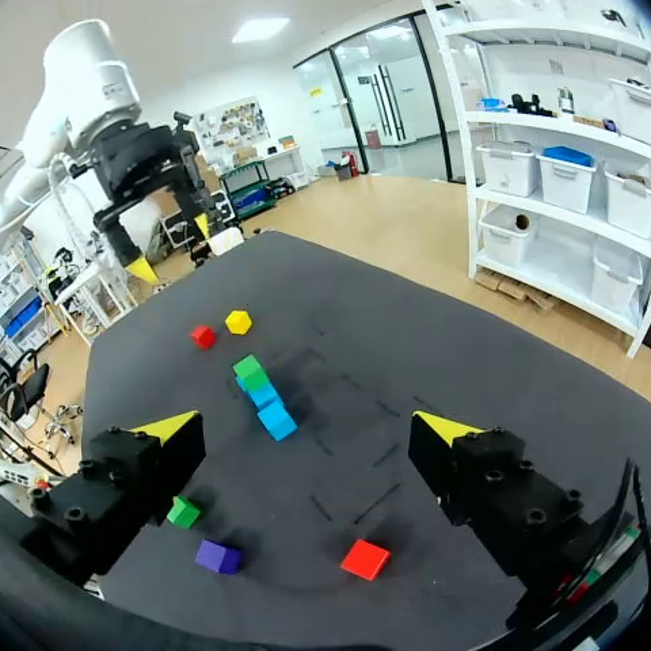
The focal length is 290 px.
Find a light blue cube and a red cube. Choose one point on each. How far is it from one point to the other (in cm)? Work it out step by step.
Light blue cube: pixel (275, 419), depth ≈ 30.8 cm
Red cube: pixel (366, 559), depth ≈ 16.8 cm
Offset across the image ≈ 11.9 cm
Depth offset = 30.8 - 16.8 = 14.0 cm
Straight-line distance = sqrt(offset across the image^2 + depth offset^2) = sqrt(11.9^2 + 14.0^2) = 18.4 cm
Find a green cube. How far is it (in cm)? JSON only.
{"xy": [182, 514], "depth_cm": 23.2}
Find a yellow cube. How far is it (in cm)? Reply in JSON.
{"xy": [240, 322], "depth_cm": 49.0}
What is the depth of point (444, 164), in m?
2.955
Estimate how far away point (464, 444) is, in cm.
6.9
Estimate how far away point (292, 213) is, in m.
3.425
